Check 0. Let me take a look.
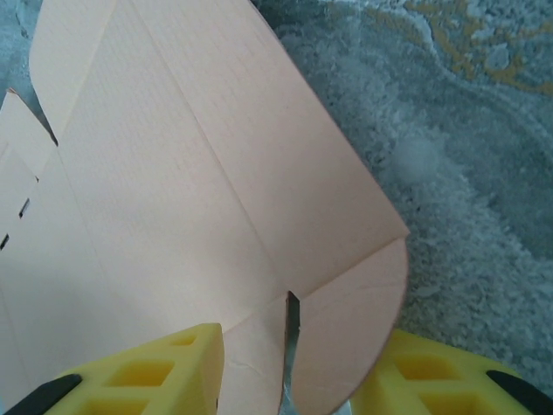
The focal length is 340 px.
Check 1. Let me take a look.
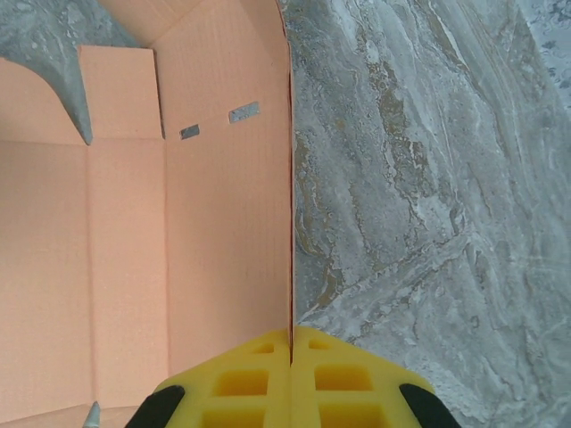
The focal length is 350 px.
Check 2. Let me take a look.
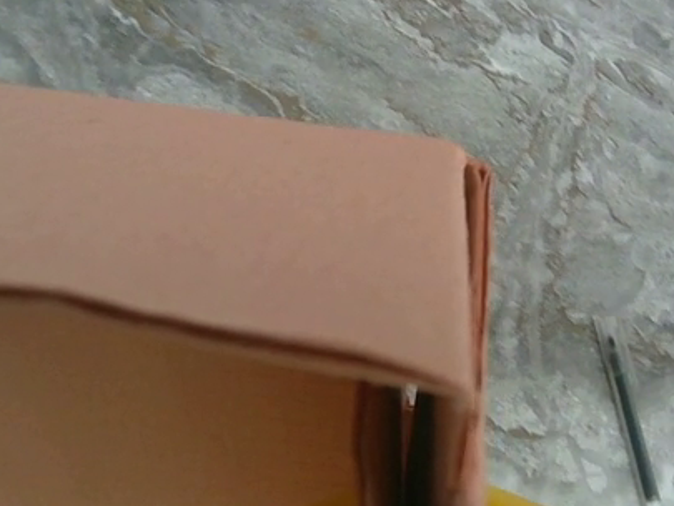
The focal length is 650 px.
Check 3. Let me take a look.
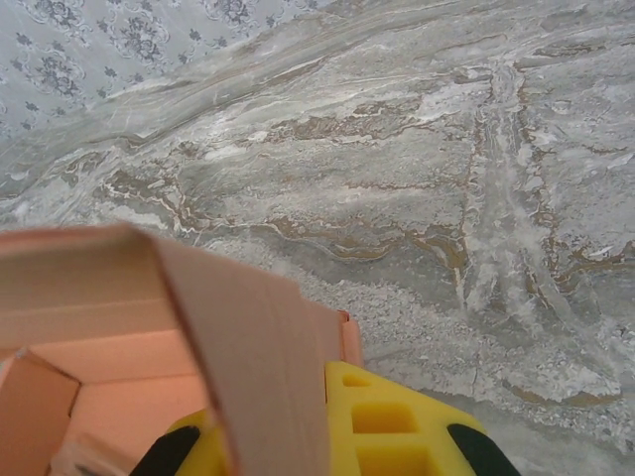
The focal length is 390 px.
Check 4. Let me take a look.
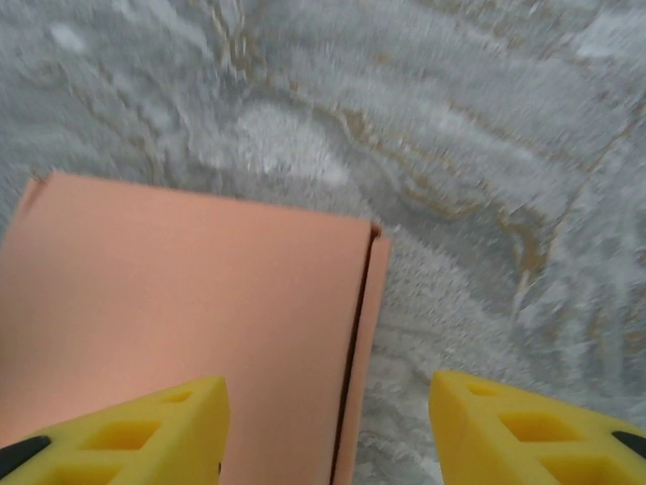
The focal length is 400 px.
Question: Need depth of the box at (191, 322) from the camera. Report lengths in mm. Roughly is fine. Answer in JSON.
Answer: {"estimate_mm": 139}

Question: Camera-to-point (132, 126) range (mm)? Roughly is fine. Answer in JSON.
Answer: {"estimate_mm": 221}

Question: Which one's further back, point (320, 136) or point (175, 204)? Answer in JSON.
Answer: {"estimate": "point (320, 136)"}

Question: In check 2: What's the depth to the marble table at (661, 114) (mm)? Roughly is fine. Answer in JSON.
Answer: {"estimate_mm": 378}

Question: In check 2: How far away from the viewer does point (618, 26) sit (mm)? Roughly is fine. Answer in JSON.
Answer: {"estimate_mm": 387}

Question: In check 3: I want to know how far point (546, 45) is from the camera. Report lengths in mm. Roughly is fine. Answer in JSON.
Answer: {"estimate_mm": 270}

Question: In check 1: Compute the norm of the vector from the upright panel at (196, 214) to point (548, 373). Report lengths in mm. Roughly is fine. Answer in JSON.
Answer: {"estimate_mm": 456}

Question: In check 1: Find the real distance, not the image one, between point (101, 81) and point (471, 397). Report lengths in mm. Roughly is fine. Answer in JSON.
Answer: {"estimate_mm": 408}

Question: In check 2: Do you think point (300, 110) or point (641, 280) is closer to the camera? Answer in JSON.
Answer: {"estimate": "point (300, 110)"}

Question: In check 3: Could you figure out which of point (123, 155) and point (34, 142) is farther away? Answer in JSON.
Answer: {"estimate": "point (34, 142)"}

